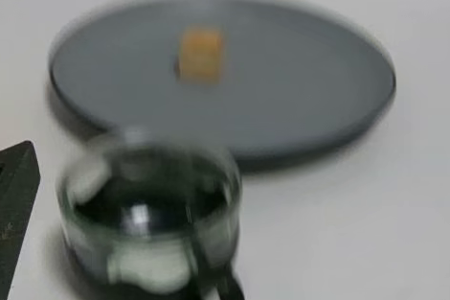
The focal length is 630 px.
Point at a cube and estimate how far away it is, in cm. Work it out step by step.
Position in the image: (200, 52)
Opposite edges: (197, 82), (202, 27)
Apparent span = √((202 - 197)² + (82 - 27)²) = 55 px
Actual span ≈ 3.7 cm
Depth = focal length · actual span / apparent span = 630 · 3.7 / 55 = 42.4 cm
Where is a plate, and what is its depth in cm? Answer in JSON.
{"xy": [309, 89], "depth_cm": 42.2}
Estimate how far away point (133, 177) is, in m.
0.286
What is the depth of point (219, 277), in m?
0.240
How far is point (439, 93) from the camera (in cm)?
44.4
